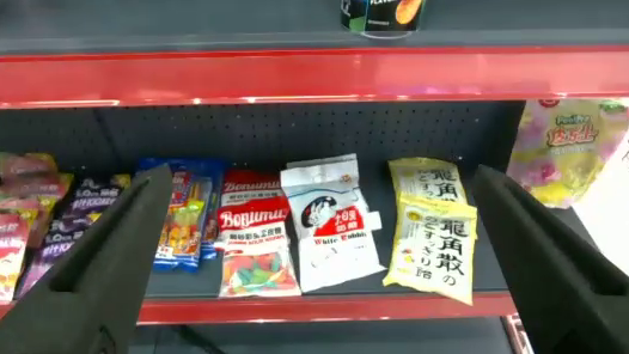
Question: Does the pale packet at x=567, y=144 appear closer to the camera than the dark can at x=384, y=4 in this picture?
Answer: No

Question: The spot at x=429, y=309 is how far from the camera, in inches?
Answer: Roughly 24.3 in.

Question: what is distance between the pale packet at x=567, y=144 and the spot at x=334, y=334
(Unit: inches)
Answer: That's roughly 25.1 in.

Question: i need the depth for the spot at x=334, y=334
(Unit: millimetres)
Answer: Approximately 956 mm.

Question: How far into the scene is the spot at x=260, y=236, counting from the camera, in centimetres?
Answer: 63.4 cm, roughly.

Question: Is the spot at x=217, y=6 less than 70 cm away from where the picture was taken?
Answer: Yes

